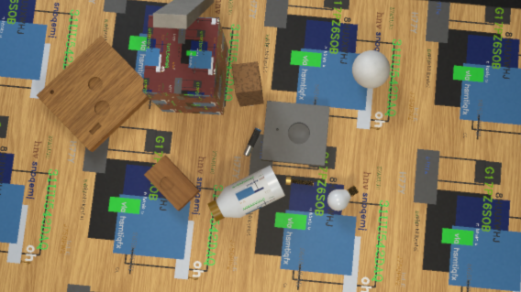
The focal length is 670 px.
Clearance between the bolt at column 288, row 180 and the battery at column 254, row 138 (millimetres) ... 64mm
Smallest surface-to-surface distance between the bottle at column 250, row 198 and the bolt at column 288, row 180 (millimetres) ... 9mm
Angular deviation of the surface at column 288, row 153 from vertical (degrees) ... 90 degrees
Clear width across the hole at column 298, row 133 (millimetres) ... 33mm
